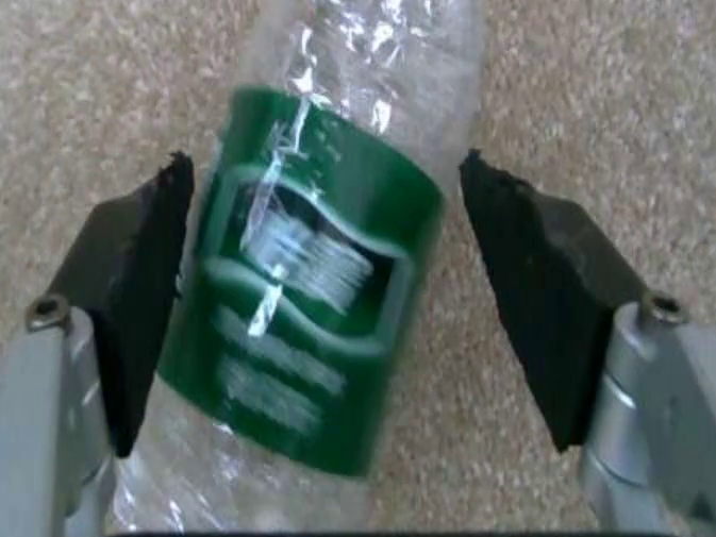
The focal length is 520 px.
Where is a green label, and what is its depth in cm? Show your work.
Position in the image: (319, 220)
Opposite edges: (194, 249), (411, 313)
Size in pixels = sqrt((411 - 194)^2 + (313 - 249)^2) = 226 px
Real size ≈ 5.6 cm
Distance = focal length * real size / size in pixels = 520 * 5.6 / 226 = 12.9 cm
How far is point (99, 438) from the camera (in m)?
0.082
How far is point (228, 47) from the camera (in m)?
0.181
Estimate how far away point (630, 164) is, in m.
0.173
